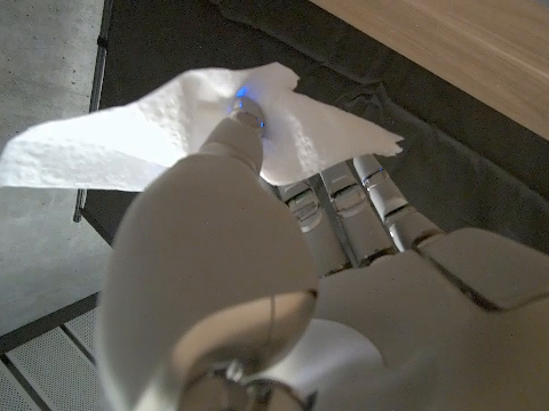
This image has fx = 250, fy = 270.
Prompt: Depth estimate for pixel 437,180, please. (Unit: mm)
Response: 431 millimeters

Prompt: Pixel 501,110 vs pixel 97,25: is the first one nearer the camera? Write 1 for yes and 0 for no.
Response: 1

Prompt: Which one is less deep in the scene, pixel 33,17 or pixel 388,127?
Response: Pixel 388,127

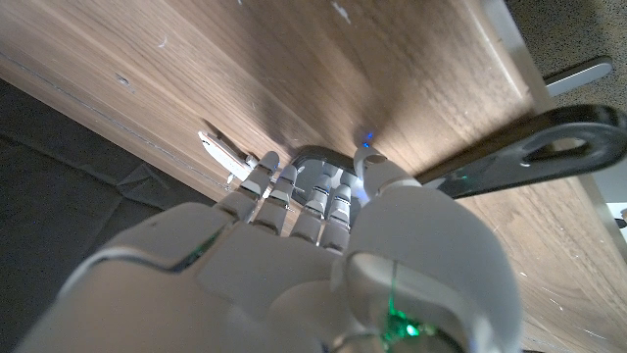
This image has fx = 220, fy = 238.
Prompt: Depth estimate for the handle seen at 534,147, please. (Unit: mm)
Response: 76 millimeters

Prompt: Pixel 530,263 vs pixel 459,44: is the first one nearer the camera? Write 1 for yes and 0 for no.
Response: 0

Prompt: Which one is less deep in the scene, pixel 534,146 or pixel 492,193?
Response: Pixel 534,146

